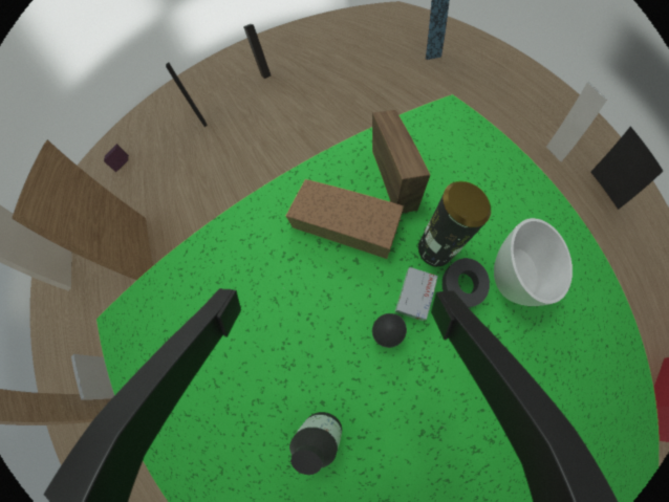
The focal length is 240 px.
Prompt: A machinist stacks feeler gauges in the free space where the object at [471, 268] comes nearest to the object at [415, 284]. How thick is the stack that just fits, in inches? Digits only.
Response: 0.5

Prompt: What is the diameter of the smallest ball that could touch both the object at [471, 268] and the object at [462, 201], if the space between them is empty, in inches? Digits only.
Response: 0.2

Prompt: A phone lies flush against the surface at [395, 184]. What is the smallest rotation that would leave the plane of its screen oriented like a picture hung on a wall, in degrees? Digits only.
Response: 1

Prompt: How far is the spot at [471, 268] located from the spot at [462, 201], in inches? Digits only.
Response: 5.2

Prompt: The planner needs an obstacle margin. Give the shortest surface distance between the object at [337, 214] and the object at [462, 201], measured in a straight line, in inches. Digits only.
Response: 1.4

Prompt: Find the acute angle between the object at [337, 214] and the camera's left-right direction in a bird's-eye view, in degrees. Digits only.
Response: 22

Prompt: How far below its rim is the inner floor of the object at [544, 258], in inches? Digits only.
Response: 2.7

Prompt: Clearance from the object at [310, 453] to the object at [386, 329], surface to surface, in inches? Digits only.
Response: 4.4

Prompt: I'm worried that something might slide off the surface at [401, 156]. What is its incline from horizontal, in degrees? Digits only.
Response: 0

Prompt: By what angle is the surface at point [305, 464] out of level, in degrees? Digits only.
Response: 0

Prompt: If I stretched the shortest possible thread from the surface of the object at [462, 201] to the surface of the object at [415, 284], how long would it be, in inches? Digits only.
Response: 0.7

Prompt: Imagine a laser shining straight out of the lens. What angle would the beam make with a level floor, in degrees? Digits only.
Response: 68

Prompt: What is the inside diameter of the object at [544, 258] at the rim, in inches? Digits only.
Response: 4.2

